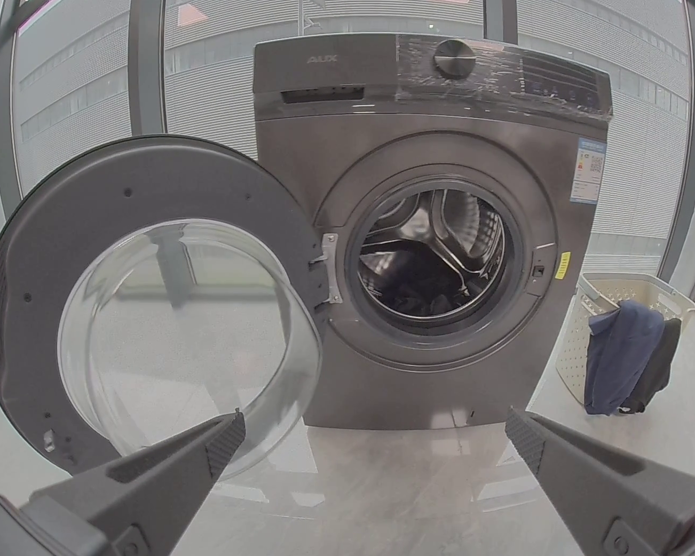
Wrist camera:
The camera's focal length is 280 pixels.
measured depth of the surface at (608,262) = 1.21 m
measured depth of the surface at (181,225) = 0.25 m
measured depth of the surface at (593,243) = 1.18 m
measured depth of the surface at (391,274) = 0.78 m
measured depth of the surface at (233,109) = 1.05 m
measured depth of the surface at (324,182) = 0.41 m
